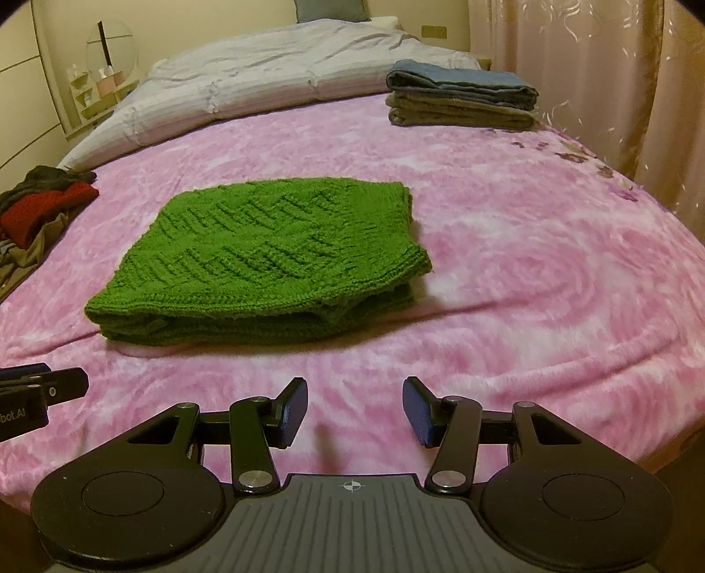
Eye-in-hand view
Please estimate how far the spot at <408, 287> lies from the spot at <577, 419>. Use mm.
144 millimetres
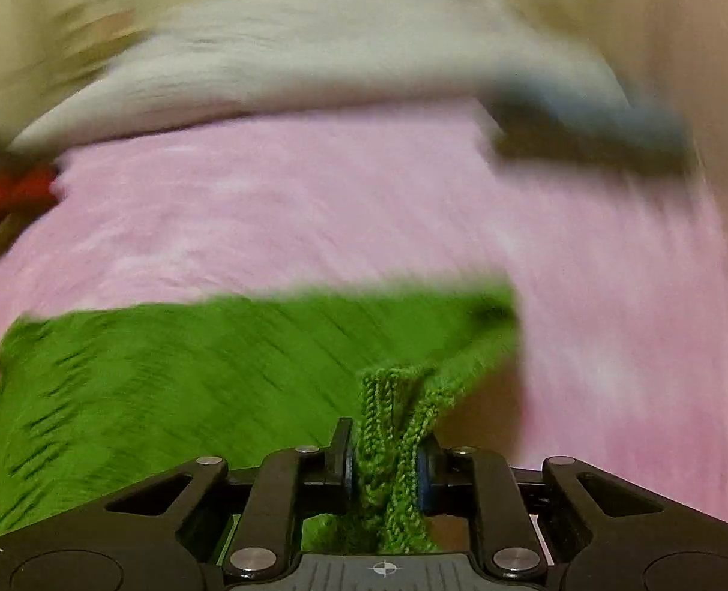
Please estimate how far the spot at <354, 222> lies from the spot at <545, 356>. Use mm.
266 millimetres
